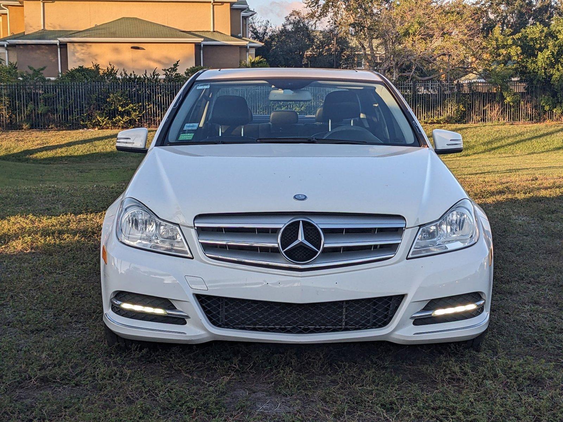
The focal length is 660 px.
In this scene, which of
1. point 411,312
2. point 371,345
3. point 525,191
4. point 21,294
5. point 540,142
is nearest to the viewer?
point 411,312

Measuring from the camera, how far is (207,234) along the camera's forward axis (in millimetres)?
3117

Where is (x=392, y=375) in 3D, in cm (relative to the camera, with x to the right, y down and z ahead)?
(55, 81, 326)

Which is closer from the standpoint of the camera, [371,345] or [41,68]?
[371,345]

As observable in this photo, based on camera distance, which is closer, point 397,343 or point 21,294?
point 397,343

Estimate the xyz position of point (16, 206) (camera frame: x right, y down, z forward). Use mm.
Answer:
(-3101, -55, 7738)

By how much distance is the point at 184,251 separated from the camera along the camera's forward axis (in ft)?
10.2

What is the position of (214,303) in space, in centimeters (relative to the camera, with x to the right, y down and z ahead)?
(-32, 43, 310)

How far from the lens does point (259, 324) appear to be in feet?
10.2

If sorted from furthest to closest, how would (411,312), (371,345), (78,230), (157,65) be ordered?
(157,65)
(78,230)
(371,345)
(411,312)

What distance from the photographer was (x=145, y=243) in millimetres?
3176

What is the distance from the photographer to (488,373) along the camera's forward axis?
10.8 feet

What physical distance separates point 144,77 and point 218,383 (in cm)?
2099

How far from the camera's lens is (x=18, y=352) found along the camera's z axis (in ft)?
11.5

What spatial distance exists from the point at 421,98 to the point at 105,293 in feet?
71.2

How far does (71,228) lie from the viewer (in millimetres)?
6562

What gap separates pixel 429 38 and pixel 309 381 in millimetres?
26902

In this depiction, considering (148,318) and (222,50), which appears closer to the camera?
(148,318)

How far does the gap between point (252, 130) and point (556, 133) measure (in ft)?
63.2

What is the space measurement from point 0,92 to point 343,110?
64.5 ft

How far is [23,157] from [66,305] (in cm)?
1497

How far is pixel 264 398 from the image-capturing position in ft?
9.97

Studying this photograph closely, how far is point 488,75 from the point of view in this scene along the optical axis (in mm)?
25281
